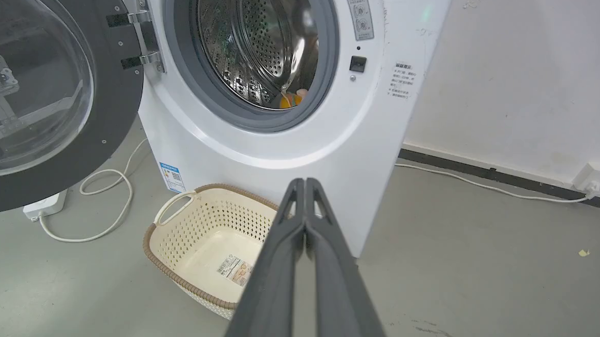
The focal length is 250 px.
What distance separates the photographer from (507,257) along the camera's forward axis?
680mm

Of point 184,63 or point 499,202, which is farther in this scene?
point 499,202

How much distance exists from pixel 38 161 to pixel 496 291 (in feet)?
3.181

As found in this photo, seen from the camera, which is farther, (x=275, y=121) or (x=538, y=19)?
(x=538, y=19)

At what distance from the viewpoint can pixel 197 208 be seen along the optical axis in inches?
24.78

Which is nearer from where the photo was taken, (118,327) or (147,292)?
(118,327)

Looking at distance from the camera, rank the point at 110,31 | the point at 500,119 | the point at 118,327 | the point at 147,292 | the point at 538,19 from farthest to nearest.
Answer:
the point at 500,119, the point at 538,19, the point at 147,292, the point at 118,327, the point at 110,31

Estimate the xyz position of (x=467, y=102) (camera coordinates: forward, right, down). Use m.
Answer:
(0.811, 0.548, -0.216)

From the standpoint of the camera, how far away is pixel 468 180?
913 mm

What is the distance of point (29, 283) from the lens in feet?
1.844

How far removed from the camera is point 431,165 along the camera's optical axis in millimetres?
977

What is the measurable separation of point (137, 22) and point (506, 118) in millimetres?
1036

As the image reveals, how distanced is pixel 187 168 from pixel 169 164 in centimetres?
6.7

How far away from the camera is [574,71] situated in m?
0.670

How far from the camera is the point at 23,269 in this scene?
1.928 ft

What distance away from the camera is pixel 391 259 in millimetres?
667

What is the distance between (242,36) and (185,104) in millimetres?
380

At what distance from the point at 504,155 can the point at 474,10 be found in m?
0.491

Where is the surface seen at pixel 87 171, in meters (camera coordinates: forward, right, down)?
(0.484, -0.422, 0.006)

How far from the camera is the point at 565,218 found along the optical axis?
0.795 meters

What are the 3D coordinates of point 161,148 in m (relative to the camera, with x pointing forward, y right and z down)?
(0.668, -0.373, -0.055)

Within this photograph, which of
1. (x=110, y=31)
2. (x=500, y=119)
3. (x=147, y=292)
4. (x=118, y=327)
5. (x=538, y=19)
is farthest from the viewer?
(x=500, y=119)

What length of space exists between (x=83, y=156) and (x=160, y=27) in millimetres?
289
